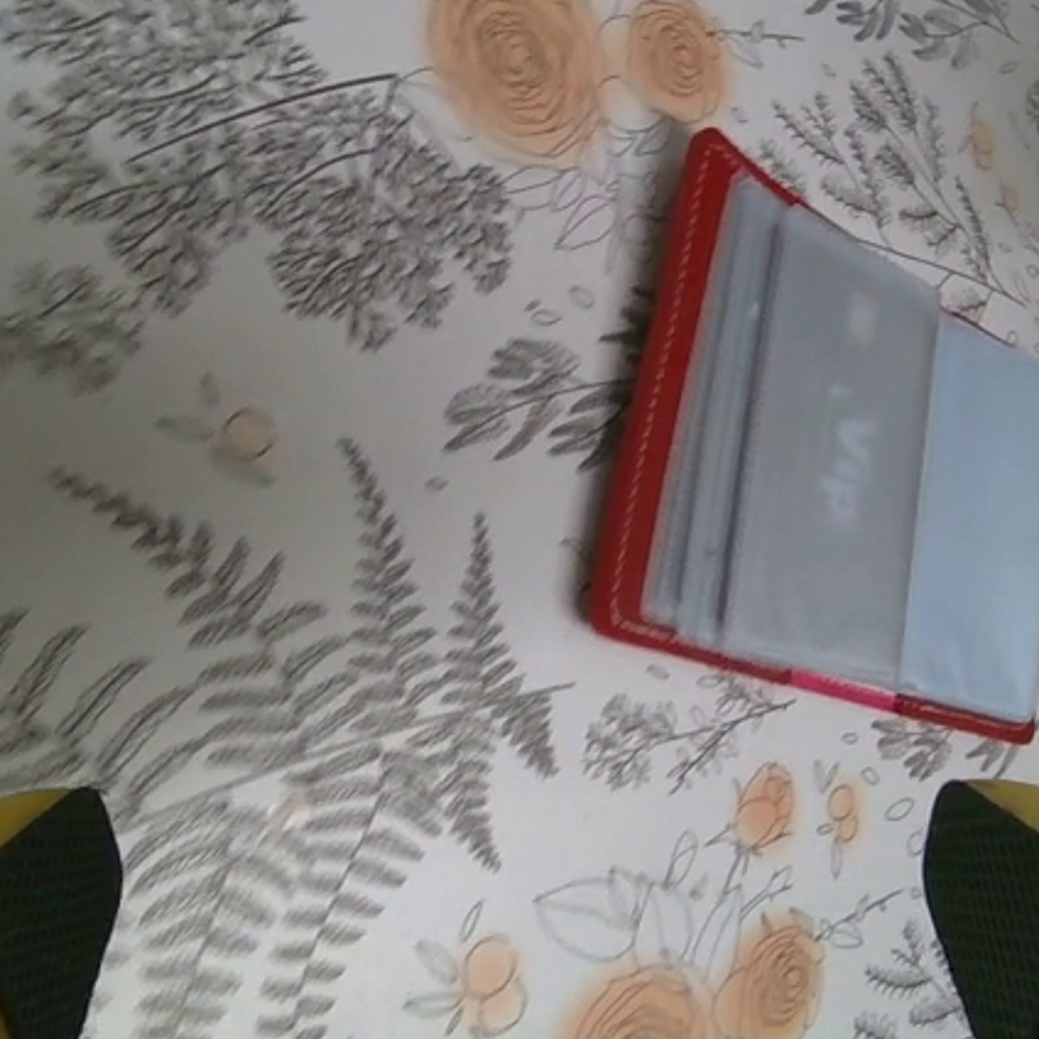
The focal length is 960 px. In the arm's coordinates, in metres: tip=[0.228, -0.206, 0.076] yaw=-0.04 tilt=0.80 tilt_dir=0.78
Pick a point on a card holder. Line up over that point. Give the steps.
Card holder: at (836, 491)
Going straight down, the gripper lands at: (277, 742)
Offset right in the image: about 0.120 m
Offset up in the image: about 0.042 m
Image right, in the arm's axes = (cos(yaw), sin(yaw)) = (cos(-0.04), sin(-0.04)) = (0.999, -0.040)
Image up, in the arm's axes = (-sin(yaw), cos(yaw)) = (0.040, 0.999)
Move = offset right * image right + offset up * image up = 0.120 * (0.999, -0.040) + 0.042 * (0.040, 0.999) = (0.122, 0.037) m
New position = tip + move = (0.228, -0.206) + (0.122, 0.037) = (0.350, -0.169) m
Length of the move = sqrt(0.122^2 + 0.037^2) = 0.127 m
Lined up to begin with (within 0.02 m)? 0.127 >= 0.02, so no
